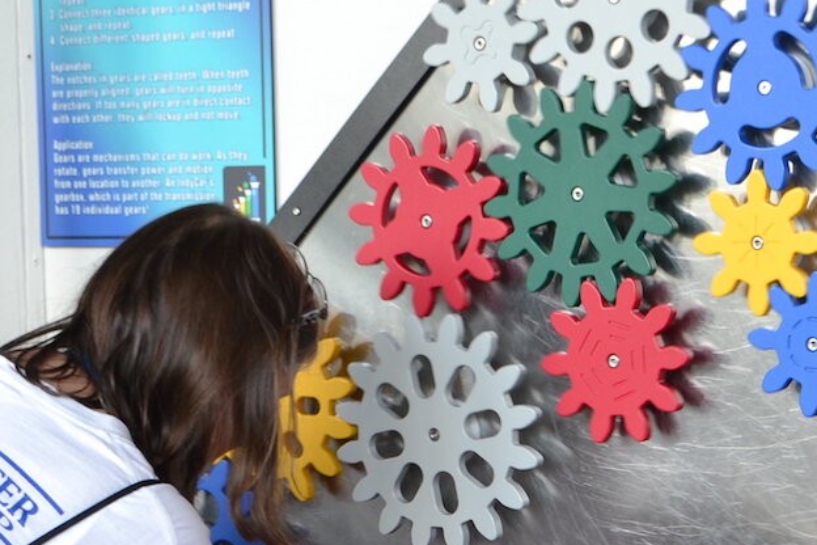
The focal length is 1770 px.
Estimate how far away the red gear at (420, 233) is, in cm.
179.0
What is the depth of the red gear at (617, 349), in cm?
169.3
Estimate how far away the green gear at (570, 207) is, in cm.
169.3
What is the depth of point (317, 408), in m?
1.889
